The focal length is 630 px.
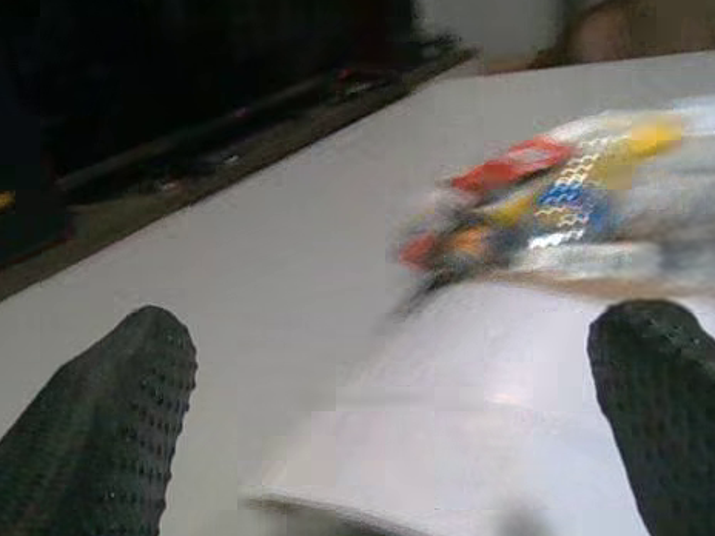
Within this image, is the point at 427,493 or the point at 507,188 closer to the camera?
the point at 427,493

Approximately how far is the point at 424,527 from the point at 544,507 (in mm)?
37

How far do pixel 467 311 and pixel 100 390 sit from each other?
0.235m

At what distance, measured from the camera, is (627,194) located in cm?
40.4

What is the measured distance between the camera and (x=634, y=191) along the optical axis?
40.4cm

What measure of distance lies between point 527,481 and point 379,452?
52mm

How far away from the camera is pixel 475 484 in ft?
0.662

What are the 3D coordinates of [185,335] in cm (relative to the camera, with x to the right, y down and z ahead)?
(-2.7, 1.0, 9.7)

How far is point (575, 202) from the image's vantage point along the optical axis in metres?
0.414

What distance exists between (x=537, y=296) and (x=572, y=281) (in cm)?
2.1

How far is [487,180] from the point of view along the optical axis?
0.490 meters

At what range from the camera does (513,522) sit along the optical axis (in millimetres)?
189

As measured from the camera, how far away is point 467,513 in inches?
7.60

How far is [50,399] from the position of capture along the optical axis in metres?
0.071

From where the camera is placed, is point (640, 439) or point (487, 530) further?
point (487, 530)

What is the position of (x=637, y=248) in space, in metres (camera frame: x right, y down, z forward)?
(0.153, -0.010, 0.354)

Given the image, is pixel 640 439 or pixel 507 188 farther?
pixel 507 188

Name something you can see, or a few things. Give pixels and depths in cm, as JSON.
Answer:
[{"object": "coloured wrappers", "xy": [543, 196], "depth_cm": 43.1}]
